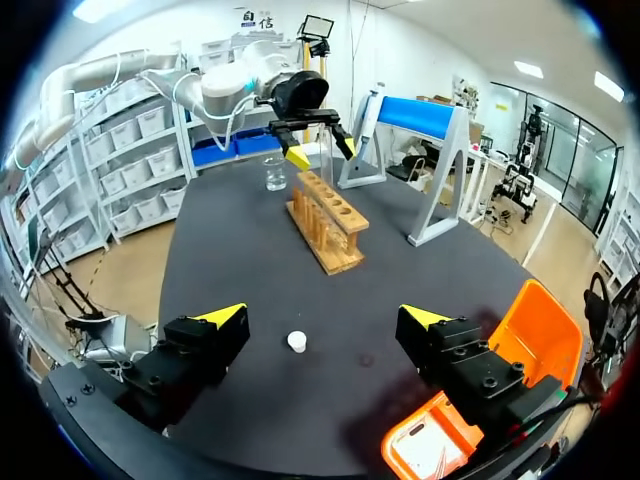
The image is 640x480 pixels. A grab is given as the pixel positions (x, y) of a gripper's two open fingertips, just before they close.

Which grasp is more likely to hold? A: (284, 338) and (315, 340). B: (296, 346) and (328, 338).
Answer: A

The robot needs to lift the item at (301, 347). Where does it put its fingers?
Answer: [[282, 349], [315, 341]]

